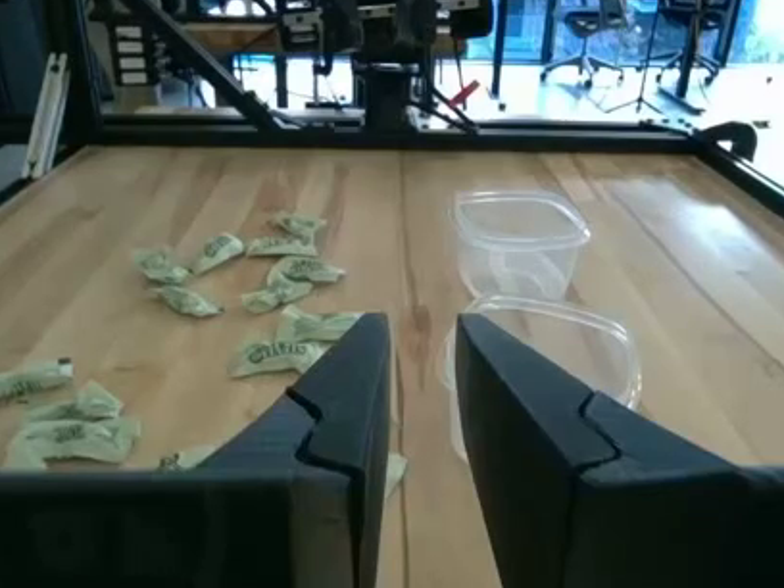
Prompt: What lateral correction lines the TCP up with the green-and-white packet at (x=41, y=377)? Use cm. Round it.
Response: Something like 19cm to the left.

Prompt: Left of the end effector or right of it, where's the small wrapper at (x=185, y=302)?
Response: Left, that's it.

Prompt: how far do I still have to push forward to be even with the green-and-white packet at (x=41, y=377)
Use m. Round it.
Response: It's 0.20m.

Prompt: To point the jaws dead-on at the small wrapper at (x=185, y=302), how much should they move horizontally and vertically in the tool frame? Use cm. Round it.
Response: The gripper should go 14cm to the left and 13cm down.

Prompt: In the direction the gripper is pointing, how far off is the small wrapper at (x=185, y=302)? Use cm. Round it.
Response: Something like 28cm.

